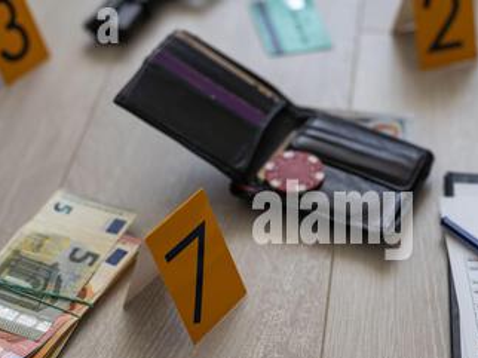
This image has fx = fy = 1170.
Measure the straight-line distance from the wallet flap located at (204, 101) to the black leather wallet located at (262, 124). 4.2 cm
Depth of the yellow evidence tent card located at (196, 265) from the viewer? 67.0 cm
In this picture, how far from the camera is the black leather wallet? 76.3 cm
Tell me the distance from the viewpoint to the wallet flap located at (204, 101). 74.5 cm
